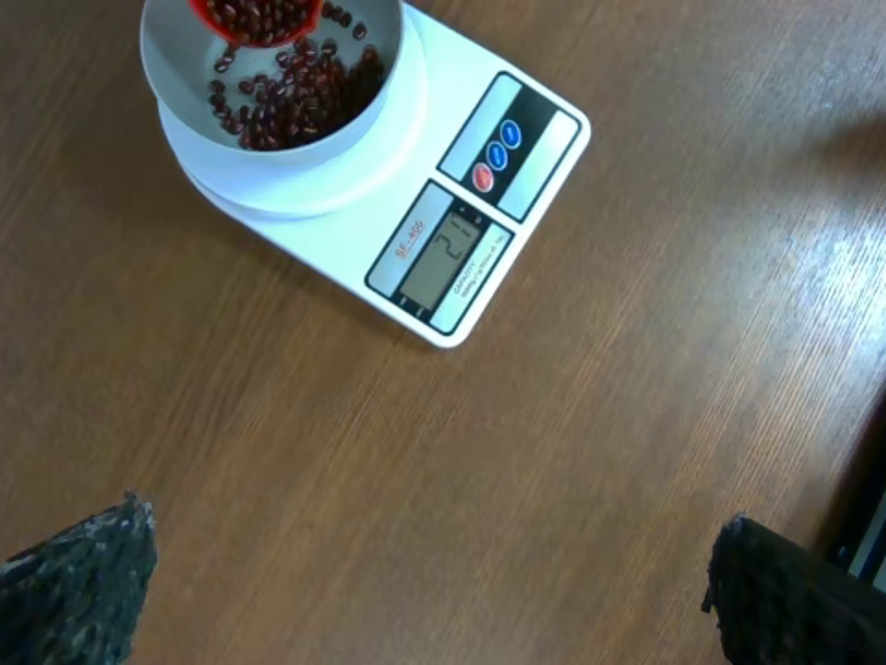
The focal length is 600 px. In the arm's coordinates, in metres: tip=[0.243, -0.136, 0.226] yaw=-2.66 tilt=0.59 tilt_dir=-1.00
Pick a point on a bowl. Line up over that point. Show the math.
Bowl: pixel (185, 47)
Where the gripper would land: (462, 450)
Offset right in the picture ~ -0.139 m
Offset up in the picture ~ 0.199 m
Picture right, in the arm's axes = (cos(yaw), sin(yaw)) = (cos(-2.66), sin(-2.66)) = (-0.886, -0.463)
Picture up, in the arm's axes = (-sin(yaw), cos(yaw)) = (0.463, -0.886)
Move = offset right * picture right + offset up * picture up = -0.139 * (-0.886, -0.463) + 0.199 * (0.463, -0.886) = (0.215, -0.112) m
New position = tip + move = (0.243, -0.136) + (0.215, -0.112) = (0.458, -0.248) m
Distance to move = sqrt(0.215**2 + (-0.112)**2) = 0.242 m
Already lined up (within 0.02 m)? 0.242 >= 0.02, so no
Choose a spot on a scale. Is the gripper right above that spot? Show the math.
Scale: pixel (407, 218)
Where the gripper would land: (462, 450)
Offset right in the picture ~ -0.030 m
Offset up in the picture ~ 0.123 m
Picture right, in the arm's axes = (cos(yaw), sin(yaw)) = (cos(-2.66), sin(-2.66)) = (-0.886, -0.463)
Picture up, in the arm's axes = (-sin(yaw), cos(yaw)) = (0.463, -0.886)
Move = offset right * picture right + offset up * picture up = -0.030 * (-0.886, -0.463) + 0.123 * (0.463, -0.886) = (0.084, -0.095) m
New position = tip + move = (0.243, -0.136) + (0.084, -0.095) = (0.327, -0.231) m
Distance to move = sqrt(0.084**2 + (-0.095)**2) = 0.127 m
Lined up (within 0.02 m)? 0.127 >= 0.02, so no
